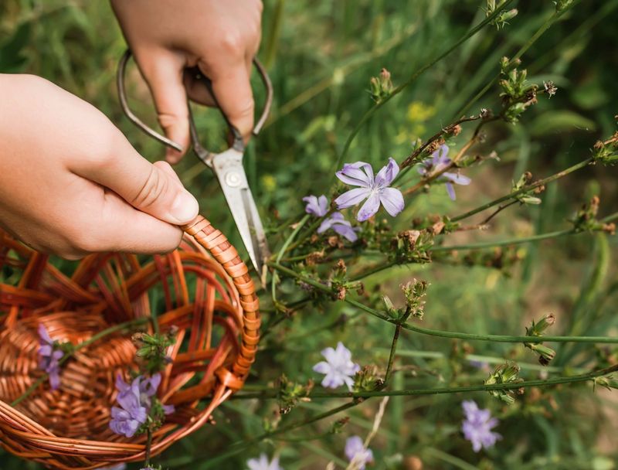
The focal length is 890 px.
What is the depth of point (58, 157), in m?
0.373
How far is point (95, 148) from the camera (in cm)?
37.6
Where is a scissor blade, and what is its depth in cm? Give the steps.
Position in the image: (242, 204)
Edge pixels: (225, 151), (260, 277)
Span in the image = sqrt((260 - 225)**2 + (277 - 151)**2) = 131 px
Actual span ~ 6.9 cm
Depth = focal length * actual span / span in the image = 890 * 6.9 / 131 = 46.9 cm
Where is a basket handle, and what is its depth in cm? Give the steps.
Position in the image: (243, 291)
Edge pixels: (202, 216), (242, 385)
Span in the image = sqrt((242 - 202)**2 + (385 - 216)**2) = 174 px
Actual span ~ 8.1 cm
Depth = focal length * actual span / span in the image = 890 * 8.1 / 174 = 41.4 cm
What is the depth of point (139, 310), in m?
0.521
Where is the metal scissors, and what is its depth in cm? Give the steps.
Position in the image: (221, 164)
Edge pixels: (128, 49), (269, 255)
Span in the image = sqrt((269 - 128)**2 + (255 - 49)**2) = 250 px
Actual span ~ 13.3 cm
Depth = focal length * actual span / span in the image = 890 * 13.3 / 250 = 47.3 cm
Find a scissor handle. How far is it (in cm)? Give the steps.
Position in the image: (193, 131)
Edge pixels: (120, 104), (266, 118)
Span in the image = sqrt((266 - 120)**2 + (118 - 104)**2) = 147 px
Actual span ~ 8.1 cm
Depth = focal length * actual span / span in the image = 890 * 8.1 / 147 = 49.0 cm
